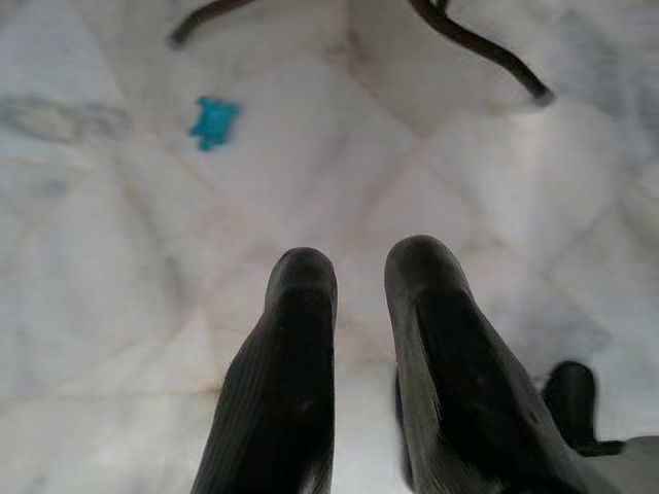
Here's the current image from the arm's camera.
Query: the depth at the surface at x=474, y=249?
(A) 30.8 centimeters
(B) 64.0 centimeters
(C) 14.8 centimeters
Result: B
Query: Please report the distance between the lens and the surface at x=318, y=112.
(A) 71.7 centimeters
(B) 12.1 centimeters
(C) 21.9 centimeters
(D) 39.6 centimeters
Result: A
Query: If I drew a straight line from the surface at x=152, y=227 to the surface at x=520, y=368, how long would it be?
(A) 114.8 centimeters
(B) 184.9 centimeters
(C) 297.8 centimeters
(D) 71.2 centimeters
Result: D
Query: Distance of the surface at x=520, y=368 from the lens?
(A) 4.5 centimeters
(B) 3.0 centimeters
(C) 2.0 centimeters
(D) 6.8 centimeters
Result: D
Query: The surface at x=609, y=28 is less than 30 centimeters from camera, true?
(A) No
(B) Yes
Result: A
